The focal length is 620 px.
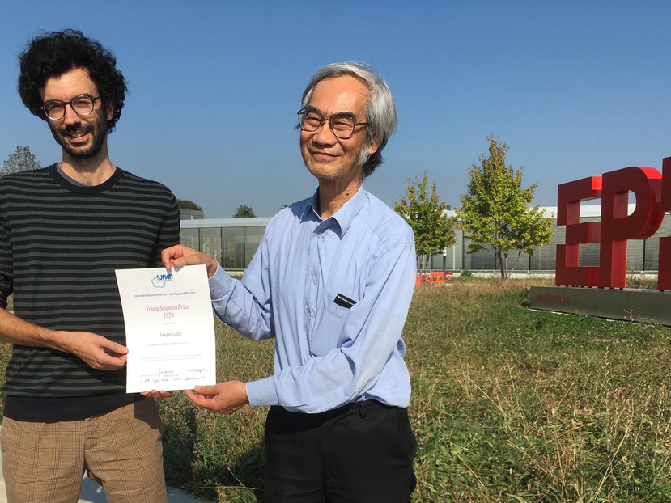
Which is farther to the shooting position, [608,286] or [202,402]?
[608,286]

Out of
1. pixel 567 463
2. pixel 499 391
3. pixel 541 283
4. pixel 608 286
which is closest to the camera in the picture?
pixel 567 463

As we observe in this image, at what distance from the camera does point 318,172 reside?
1.96 metres

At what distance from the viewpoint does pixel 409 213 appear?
1293 inches

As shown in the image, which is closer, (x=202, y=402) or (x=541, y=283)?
(x=202, y=402)

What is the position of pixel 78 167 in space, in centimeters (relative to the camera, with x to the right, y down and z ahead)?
(-92, -30, 220)

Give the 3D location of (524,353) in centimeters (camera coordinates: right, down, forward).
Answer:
(225, 122, 742)

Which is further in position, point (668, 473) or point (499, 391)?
point (499, 391)

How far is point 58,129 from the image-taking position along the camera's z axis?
2145 millimetres

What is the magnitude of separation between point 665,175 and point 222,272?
11711 millimetres

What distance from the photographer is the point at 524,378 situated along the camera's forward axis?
5823 mm

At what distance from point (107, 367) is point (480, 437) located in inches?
98.4

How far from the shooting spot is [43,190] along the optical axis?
2.13 m

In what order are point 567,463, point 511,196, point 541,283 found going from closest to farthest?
point 567,463
point 541,283
point 511,196

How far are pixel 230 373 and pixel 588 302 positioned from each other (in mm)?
10048

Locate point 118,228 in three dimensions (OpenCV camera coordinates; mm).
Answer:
(-761, -81, 2165)

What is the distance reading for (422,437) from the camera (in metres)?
3.76

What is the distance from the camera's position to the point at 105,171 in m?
2.25

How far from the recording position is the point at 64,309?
2081mm

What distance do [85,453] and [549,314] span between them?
39.9 ft

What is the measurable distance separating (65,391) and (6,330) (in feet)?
0.91

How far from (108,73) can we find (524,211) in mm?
27280

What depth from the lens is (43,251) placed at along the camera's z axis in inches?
81.7
